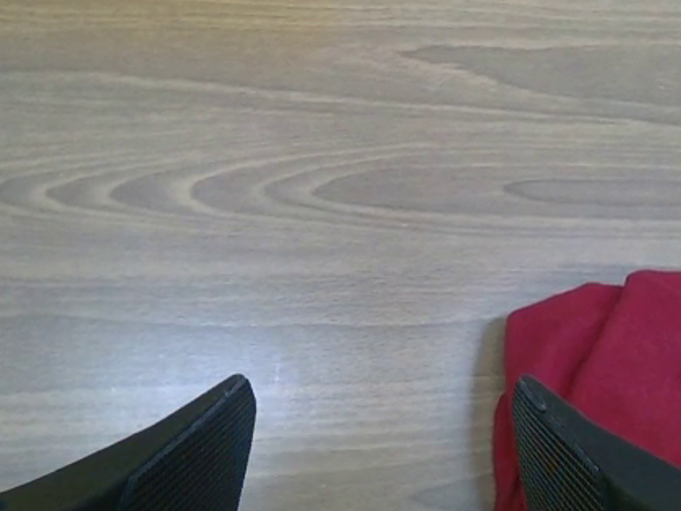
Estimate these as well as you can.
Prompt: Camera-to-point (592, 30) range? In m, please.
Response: 0.347 metres.

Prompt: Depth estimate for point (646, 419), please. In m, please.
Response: 0.244 metres.

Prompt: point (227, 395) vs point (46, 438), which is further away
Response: Point (46, 438).

